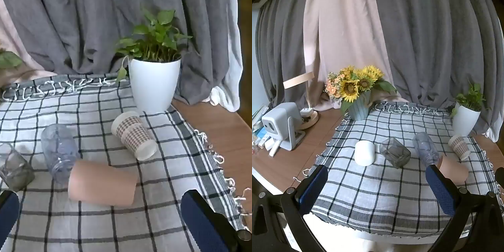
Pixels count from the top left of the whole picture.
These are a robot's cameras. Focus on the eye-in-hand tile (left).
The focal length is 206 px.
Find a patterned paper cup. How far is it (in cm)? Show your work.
Location: (134, 134)
Endpoints: (118, 116), (153, 154)
Apparent span = sqrt((153 - 118)^2 + (154 - 116)^2) = 52 px
True span: about 11.0 cm
Distance = focal length * true span / apparent span = 206 * 11.0 / 52 = 43.6 cm
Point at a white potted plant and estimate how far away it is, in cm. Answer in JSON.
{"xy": [153, 85], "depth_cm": 48.8}
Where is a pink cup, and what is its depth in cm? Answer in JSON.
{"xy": [102, 182], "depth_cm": 32.0}
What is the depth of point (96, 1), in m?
0.47
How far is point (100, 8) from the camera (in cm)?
48.4
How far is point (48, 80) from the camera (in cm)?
67.2
